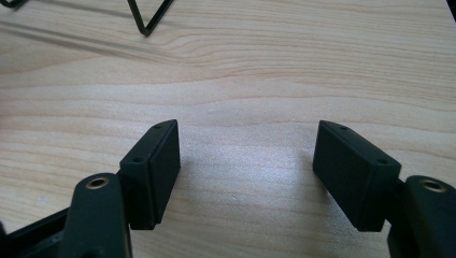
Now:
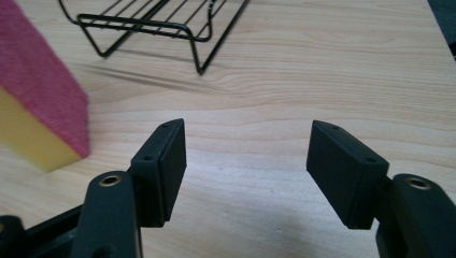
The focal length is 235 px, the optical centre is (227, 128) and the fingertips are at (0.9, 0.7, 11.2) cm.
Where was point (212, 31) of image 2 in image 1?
out of view
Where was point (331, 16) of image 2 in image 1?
out of view
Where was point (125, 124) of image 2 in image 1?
[37, 104]
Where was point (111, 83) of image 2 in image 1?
[21, 45]
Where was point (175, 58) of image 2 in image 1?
[114, 13]
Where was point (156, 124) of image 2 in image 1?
[81, 103]
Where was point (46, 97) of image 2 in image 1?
out of view
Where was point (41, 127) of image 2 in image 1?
out of view
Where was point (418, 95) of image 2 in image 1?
[415, 66]
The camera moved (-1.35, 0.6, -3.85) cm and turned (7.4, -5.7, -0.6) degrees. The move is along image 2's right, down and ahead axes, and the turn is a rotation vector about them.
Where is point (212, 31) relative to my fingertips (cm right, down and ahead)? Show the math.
In image 1: out of view, so can't triangulate
Depth by eye ≈ 22.9 cm
Right of the camera = (x − centre x) × depth / focal length = (212 − 227) × 22.9 / 235 = -1.5 cm
Down from the camera = (y − centre y) × depth / focal length = (31 − 128) × 22.9 / 235 = -9.5 cm
From the fingertips = (right, down, depth) − fingertips = (-1.5, -9.5, 22.9) − (0.9, 0.7, 11.2) = (-2.4, -10.2, 11.7) cm
Is that point where the fingertips would close? no
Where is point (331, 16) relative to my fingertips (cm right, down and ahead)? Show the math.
In image 1: out of view, so can't triangulate
Depth by eye ≈ 23.7 cm
Right of the camera ≈ 10.6 cm
Down from the camera ≈ -11.5 cm
From the fingertips = (right, down, depth) − fingertips = (10.6, -11.5, 23.7) − (0.9, 0.7, 11.2) = (9.7, -12.2, 12.5) cm
Is that point where the fingertips would close? no
